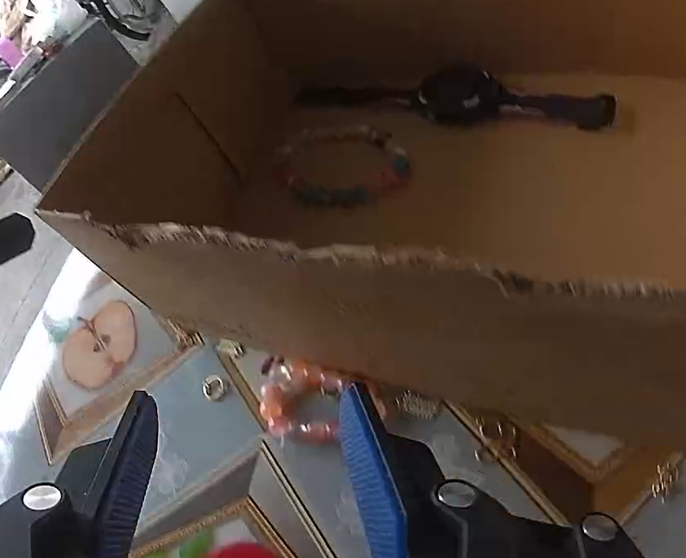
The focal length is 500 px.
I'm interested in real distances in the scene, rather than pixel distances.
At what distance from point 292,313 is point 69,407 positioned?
0.21 meters

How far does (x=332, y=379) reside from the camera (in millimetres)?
225

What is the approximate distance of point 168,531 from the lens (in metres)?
0.21

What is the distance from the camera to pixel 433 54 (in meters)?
0.30

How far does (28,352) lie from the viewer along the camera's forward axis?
0.33 m

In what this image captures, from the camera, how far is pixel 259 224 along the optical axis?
1.003 feet

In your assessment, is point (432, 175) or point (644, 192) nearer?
point (644, 192)

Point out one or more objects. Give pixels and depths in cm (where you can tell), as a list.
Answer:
- multicoloured bead bracelet (345,170)
- black watch (463,94): 27.9 cm
- orange bead bracelet (300,402)
- open cardboard box (536,345)
- silver ring (216,390)

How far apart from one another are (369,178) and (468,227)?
0.07 m

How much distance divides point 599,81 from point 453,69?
0.10 metres

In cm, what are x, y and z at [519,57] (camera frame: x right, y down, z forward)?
(11.4, -13.3, 27.6)

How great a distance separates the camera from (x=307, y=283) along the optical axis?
14.0cm

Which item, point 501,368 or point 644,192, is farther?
point 644,192

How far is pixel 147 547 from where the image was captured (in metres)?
0.21

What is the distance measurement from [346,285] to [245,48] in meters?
0.26

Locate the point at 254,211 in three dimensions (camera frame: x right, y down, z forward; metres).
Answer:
(-0.056, -0.043, 0.315)

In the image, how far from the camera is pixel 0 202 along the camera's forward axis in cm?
180.4

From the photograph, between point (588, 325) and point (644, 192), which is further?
point (644, 192)
